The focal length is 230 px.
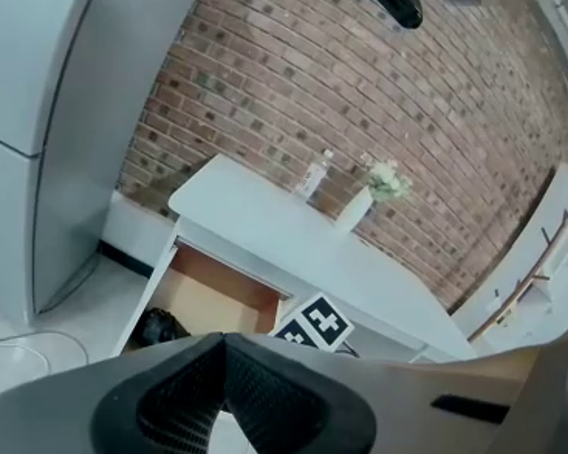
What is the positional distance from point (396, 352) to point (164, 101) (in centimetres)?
118.5

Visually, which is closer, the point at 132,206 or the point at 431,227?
the point at 132,206

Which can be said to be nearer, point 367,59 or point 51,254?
point 51,254

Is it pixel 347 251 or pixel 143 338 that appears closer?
pixel 143 338

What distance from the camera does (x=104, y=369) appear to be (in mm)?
58

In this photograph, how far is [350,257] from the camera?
0.771 m

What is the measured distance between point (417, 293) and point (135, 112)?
4.313 ft

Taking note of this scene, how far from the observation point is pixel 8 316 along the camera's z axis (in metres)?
0.426

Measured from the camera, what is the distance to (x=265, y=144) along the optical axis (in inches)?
35.32

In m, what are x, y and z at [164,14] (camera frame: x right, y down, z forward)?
(-0.295, -0.613, 0.462)

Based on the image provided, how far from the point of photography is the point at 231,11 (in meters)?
0.654

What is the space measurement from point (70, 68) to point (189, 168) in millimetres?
629

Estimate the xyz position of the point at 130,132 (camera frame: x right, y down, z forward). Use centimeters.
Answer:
(-54.5, -35.6, 69.5)

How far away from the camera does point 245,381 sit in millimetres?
90

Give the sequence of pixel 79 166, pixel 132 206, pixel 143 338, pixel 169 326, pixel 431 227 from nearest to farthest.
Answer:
pixel 143 338
pixel 169 326
pixel 79 166
pixel 132 206
pixel 431 227

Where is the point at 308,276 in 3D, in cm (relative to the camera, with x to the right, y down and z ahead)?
(5.0, 9.8, 47.0)

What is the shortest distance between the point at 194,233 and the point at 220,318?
242 mm

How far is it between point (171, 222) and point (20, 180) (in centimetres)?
70.3

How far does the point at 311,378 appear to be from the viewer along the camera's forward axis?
7.2 centimetres

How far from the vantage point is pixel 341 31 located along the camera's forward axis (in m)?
0.748

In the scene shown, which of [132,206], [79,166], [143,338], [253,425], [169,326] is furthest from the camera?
[132,206]

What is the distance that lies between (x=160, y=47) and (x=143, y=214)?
2.222 ft

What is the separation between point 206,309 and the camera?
0.534 m
